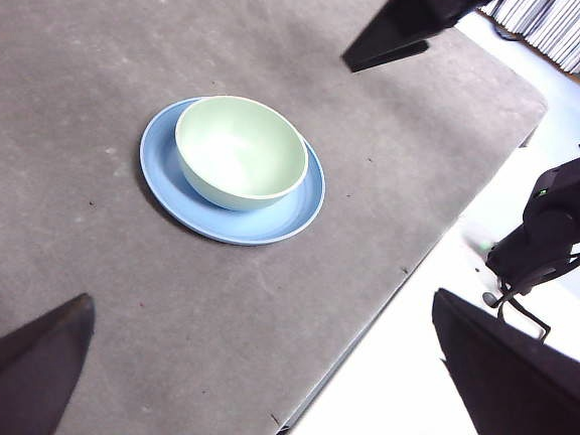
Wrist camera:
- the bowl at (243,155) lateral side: Left
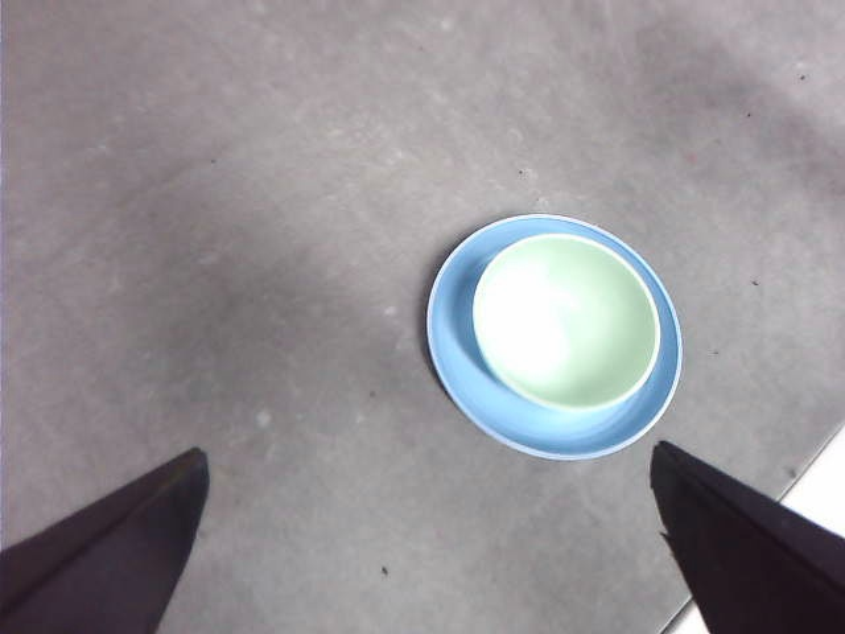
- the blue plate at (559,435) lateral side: Right
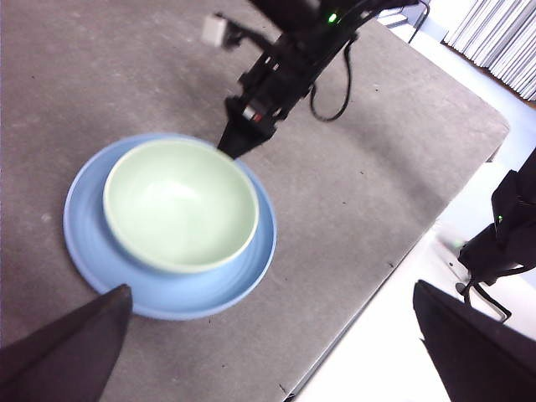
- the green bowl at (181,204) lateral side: Left
